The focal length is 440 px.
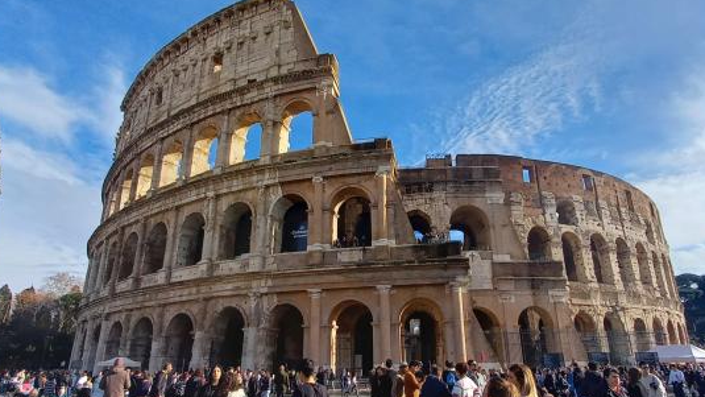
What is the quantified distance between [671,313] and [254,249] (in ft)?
95.4

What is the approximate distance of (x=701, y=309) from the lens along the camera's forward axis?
192 ft

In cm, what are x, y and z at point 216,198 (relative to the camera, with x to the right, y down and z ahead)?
(-603, 5, 2031)

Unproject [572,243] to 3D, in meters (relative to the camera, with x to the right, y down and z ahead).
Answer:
(13.95, 2.84, 26.73)

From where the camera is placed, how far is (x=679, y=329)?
29769mm

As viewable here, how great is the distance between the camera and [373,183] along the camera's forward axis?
58.6 feet

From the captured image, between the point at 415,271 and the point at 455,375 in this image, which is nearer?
the point at 455,375

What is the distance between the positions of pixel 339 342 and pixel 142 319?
982cm

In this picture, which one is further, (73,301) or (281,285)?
(73,301)

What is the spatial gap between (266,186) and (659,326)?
27182mm

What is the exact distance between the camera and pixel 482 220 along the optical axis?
2332cm

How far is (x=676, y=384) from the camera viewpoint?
48.8 ft

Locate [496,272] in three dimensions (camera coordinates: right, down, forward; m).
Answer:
(7.16, 3.68, 21.16)

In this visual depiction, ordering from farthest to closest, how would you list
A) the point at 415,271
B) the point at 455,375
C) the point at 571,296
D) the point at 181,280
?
the point at 571,296 → the point at 181,280 → the point at 415,271 → the point at 455,375

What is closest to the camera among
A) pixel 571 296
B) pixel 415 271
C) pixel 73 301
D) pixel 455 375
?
pixel 455 375

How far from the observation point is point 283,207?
63.4ft

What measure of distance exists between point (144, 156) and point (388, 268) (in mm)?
16910

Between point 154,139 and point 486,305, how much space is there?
19632mm

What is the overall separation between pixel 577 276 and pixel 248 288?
19.6 metres

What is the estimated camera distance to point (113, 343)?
21874 millimetres

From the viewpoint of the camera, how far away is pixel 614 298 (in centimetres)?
2532

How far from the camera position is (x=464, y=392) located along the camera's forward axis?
5.64 m

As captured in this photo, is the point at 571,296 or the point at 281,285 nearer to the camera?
the point at 281,285
